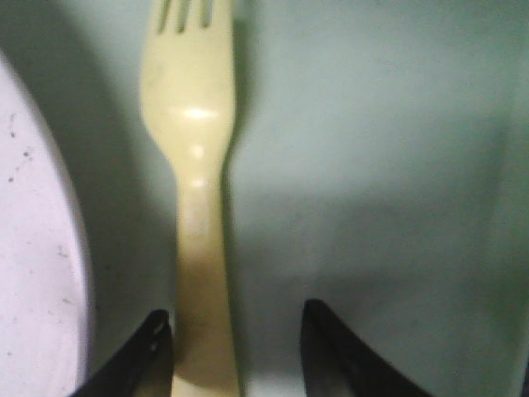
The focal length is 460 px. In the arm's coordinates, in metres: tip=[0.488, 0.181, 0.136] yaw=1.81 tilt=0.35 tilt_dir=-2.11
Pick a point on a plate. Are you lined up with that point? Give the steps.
Plate: at (13, 291)
Going straight down, the gripper lands at: (253, 326)
Offset right in the picture: about -0.067 m
Offset up in the picture: about 0.010 m
Picture right, in the arm's axes = (cos(yaw), sin(yaw)) = (cos(1.81), sin(1.81)) = (-0.237, 0.972)
Picture up, in the arm's axes = (-sin(yaw), cos(yaw)) = (-0.972, -0.237)
Move = offset right * picture right + offset up * picture up = -0.067 * (-0.237, 0.972) + 0.010 * (-0.972, -0.237) = (0.006, -0.067) m
Goal = tip + move = (0.488, 0.181) + (0.006, -0.067) = (0.494, 0.114) m
Length of the move = sqrt(0.006^2 + (-0.067)^2) = 0.067 m
Lined up (within 0.02 m)? 0.067 >= 0.02, so no
